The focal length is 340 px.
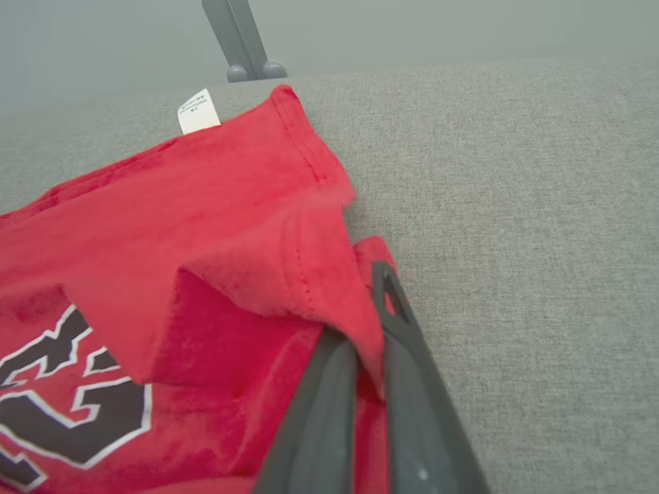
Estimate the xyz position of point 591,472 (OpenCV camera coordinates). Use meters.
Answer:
(0.090, 0.078, 0.107)

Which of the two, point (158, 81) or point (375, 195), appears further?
point (158, 81)

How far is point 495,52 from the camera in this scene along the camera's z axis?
1.661 feet

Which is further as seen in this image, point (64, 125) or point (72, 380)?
point (64, 125)

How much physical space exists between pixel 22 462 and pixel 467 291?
0.192 meters

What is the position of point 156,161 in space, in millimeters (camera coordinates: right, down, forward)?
(-116, -58, 237)

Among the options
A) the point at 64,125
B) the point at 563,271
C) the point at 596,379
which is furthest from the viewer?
the point at 64,125

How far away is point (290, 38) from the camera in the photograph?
1.800ft

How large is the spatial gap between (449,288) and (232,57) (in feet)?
1.973

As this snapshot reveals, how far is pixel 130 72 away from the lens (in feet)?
2.109

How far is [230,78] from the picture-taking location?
61.5 centimetres

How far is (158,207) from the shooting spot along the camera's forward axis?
0.685 feet

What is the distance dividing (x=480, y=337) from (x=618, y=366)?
2.09 inches

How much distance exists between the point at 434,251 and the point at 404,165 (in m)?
0.065

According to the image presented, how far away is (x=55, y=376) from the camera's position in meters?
0.160

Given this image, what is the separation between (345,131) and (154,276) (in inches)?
5.88

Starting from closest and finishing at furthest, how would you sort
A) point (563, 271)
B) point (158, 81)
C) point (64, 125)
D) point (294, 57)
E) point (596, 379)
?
1. point (596, 379)
2. point (563, 271)
3. point (64, 125)
4. point (294, 57)
5. point (158, 81)

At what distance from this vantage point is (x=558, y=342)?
0.430 feet

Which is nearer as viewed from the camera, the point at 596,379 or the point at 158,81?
the point at 596,379

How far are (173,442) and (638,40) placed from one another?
724mm

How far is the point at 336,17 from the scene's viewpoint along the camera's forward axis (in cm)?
51.1

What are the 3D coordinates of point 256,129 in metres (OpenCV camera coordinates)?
(-0.049, -0.080, 0.232)

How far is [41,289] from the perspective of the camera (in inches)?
7.13
